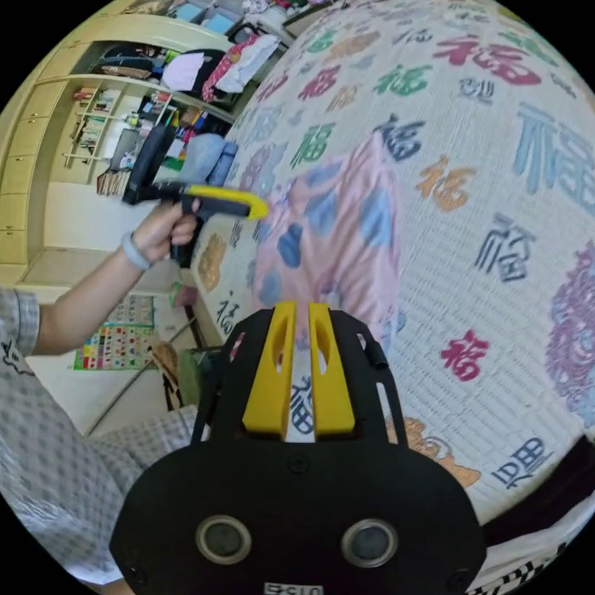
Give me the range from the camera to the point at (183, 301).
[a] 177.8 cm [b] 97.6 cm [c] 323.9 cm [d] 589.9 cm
a
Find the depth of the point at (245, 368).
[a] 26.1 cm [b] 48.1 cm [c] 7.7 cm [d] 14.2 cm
c
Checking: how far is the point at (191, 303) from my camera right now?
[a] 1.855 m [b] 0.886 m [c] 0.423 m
a
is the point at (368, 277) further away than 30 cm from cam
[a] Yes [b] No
b
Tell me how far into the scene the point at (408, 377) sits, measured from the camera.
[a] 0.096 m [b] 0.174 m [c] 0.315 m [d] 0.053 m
b
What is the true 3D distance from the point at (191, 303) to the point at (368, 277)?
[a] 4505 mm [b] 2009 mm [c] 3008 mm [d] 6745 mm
b
